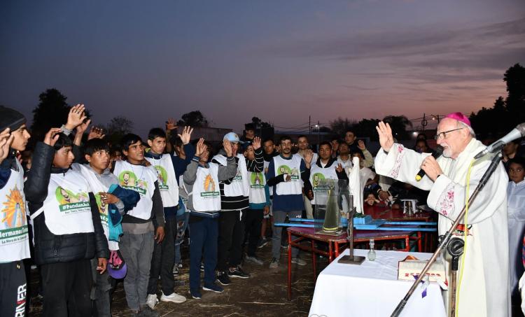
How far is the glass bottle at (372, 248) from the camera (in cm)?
376.8
